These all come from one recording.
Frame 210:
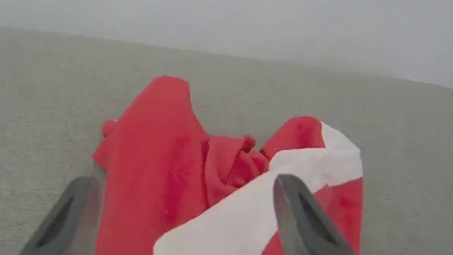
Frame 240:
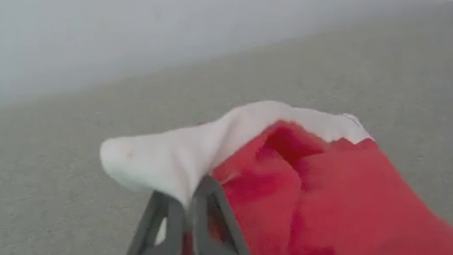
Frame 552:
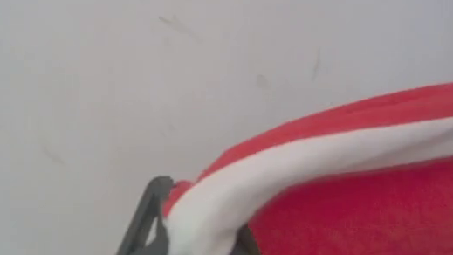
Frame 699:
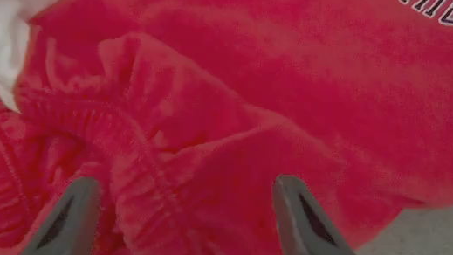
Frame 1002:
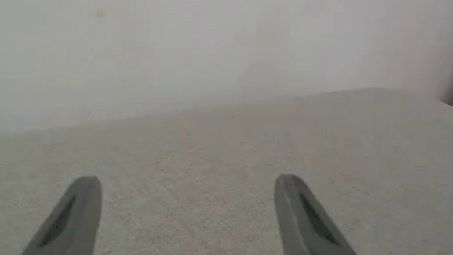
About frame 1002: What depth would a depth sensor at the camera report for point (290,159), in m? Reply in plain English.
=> Looking through the camera, point (290,159) is about 0.32 m away.
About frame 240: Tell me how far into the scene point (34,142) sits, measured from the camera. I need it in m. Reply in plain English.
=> The picture puts point (34,142) at a depth of 0.34 m.
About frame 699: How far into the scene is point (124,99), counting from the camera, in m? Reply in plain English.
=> Point (124,99) has a depth from the camera of 0.13 m.
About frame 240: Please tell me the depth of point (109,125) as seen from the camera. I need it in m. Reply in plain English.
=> Point (109,125) has a depth from the camera of 0.36 m.
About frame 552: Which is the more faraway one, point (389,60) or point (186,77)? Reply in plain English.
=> In terms of distance to the camera, between point (389,60) and point (186,77) the larger belongs to point (389,60).
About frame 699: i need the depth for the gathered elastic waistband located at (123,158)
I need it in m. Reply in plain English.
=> The distance from the camera to the gathered elastic waistband located at (123,158) is 0.12 m.
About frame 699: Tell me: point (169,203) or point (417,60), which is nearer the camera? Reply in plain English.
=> Between point (169,203) and point (417,60), the one closer to the camera is point (169,203).
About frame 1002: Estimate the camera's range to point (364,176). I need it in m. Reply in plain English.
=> Point (364,176) sits 0.31 m from the camera.
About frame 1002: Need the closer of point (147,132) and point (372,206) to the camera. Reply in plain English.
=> In the comparison between point (147,132) and point (372,206), the closer to the camera is point (372,206).
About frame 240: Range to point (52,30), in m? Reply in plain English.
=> Looking through the camera, point (52,30) is about 0.48 m away.
